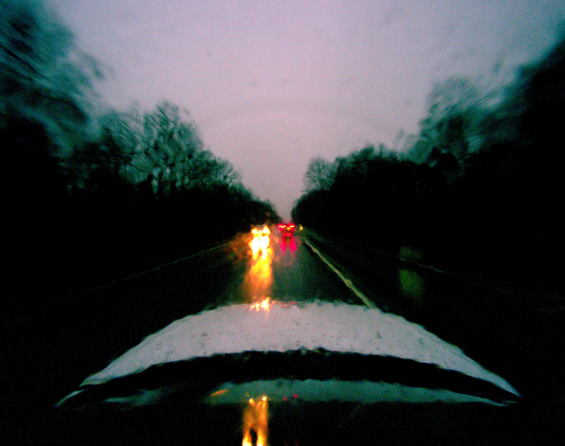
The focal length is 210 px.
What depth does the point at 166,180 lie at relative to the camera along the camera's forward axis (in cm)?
2525

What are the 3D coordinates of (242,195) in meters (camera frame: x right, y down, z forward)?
(-9.61, -5.55, 45.95)

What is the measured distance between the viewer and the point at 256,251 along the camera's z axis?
38.0ft

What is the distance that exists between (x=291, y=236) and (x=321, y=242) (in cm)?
896

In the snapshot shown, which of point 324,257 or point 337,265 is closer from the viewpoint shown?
point 337,265

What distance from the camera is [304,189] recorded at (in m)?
48.6

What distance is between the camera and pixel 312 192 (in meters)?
48.9

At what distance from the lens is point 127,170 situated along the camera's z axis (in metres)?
13.8

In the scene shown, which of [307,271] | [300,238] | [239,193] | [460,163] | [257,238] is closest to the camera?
[307,271]

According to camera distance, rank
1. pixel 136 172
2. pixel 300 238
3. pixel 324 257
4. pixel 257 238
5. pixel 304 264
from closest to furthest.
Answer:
pixel 304 264 < pixel 324 257 < pixel 136 172 < pixel 300 238 < pixel 257 238

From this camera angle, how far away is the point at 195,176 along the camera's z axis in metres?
24.7

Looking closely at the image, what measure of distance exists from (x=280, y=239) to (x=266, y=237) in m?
3.42

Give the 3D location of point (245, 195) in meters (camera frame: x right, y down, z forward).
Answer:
(-8.96, -5.53, 45.78)

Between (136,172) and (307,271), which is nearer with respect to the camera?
(307,271)

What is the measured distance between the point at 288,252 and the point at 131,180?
1691 cm

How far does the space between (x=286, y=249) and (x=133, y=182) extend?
16.4 meters

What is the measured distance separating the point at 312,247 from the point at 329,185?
2649 cm

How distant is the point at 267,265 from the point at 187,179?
2692 cm

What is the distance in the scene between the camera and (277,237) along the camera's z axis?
25448mm

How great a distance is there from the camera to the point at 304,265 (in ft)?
24.4

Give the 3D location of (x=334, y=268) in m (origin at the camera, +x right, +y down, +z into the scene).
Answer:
(1.56, 1.52, 6.93)

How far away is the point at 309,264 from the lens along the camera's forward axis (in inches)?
305

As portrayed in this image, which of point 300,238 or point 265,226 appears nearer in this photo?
point 300,238
